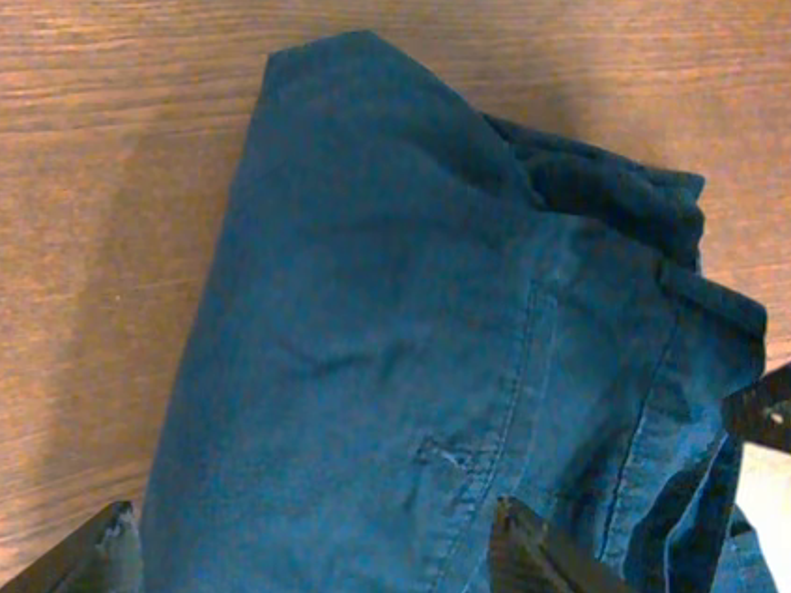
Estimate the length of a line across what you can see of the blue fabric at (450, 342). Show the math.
True size ≈ 24.2 cm
Edges: (189, 342), (762, 342)
Size in the image = 762 − 189 = 573 px
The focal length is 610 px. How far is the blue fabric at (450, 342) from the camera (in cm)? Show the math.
Distance from the camera = focal length × true size / size in the image = 610 × 24.2 / 573 = 25.8 cm
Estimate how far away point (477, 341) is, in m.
0.255
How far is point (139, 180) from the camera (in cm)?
24.9
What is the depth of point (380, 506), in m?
0.244
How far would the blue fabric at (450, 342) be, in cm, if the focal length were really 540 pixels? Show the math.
Distance from the camera = focal length × true size / size in the image = 540 × 24.2 / 573 = 22.8 cm
